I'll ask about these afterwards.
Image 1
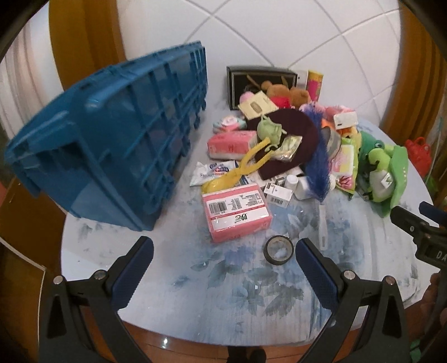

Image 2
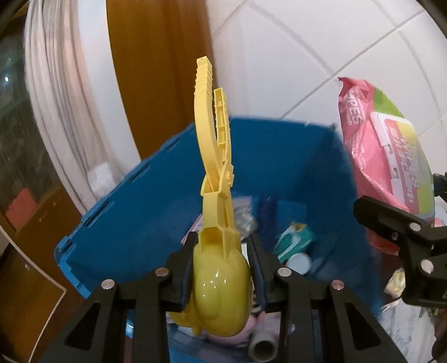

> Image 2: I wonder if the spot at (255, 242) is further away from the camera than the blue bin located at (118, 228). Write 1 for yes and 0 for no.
0
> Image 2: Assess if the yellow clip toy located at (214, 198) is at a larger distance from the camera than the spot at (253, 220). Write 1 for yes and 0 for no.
0
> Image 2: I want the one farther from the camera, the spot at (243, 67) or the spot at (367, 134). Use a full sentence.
Depth comparison of the spot at (243, 67) and the spot at (367, 134): the farther is the spot at (243, 67).
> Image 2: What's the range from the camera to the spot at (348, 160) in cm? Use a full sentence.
The depth of the spot at (348, 160) is 27 cm.
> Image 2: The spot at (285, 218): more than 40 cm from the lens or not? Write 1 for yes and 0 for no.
1
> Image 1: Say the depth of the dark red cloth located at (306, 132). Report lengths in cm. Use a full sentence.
Looking through the camera, the dark red cloth located at (306, 132) is about 38 cm away.
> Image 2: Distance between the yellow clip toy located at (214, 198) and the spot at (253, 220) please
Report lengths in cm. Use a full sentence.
The yellow clip toy located at (214, 198) and the spot at (253, 220) are 43 cm apart.
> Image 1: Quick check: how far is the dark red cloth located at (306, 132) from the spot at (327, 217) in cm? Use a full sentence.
The estimated distance from the spot at (327, 217) to the dark red cloth located at (306, 132) is 22 cm.
